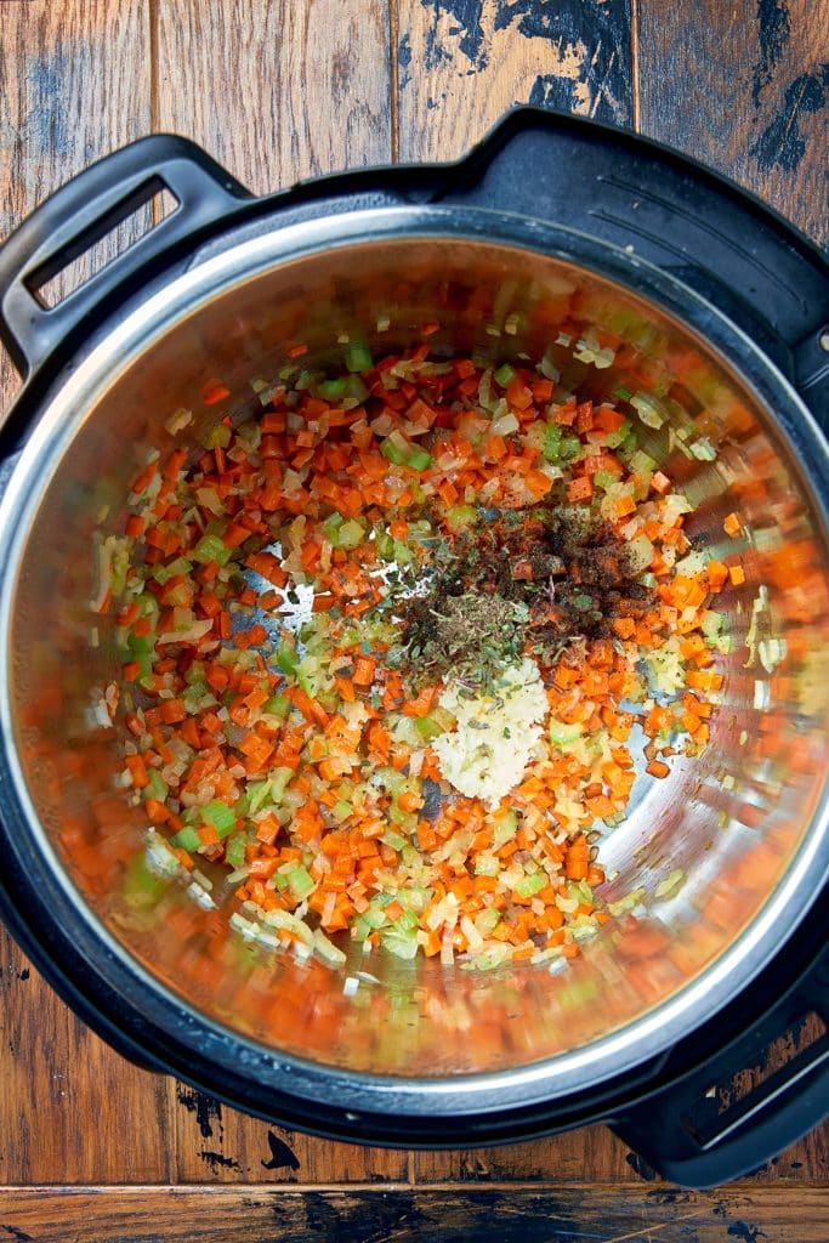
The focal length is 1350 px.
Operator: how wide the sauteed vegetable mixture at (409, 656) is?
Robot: Somewhere near 21.0 centimetres.
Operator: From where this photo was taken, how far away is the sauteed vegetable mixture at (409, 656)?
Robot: Close to 43.4 centimetres.
